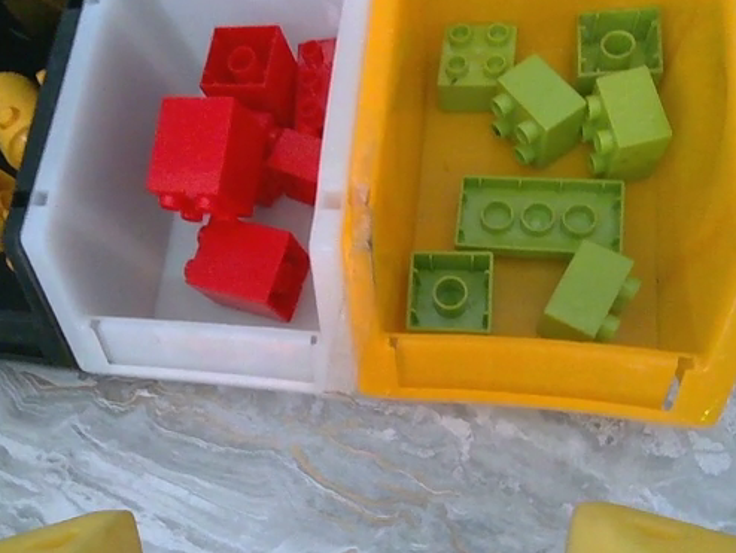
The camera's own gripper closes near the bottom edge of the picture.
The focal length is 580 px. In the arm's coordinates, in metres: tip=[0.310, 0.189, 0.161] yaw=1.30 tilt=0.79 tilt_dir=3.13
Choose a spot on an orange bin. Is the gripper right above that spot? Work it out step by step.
Orange bin: at (540, 374)
Where the gripper would land: (446, 515)
Offset right in the picture ≈ 0.038 m
Offset up in the picture ≈ 0.045 m
Picture right, in the arm's axes = (cos(yaw), sin(yaw)) = (cos(1.30), sin(1.30)) = (0.267, 0.964)
Picture up, in the arm's axes = (-sin(yaw), cos(yaw)) = (-0.964, 0.267)
Move = offset right × picture right + offset up × picture up = 0.038 × (0.267, 0.964) + 0.045 × (-0.964, 0.267) = (-0.033, 0.049) m
Goal = tip + move = (0.310, 0.189) + (-0.033, 0.049) = (0.277, 0.238) m
Length of the move = √((-0.033)² + 0.049²) = 0.059 m
Lined up (within 0.02 m)? 0.059 ≥ 0.02, so no
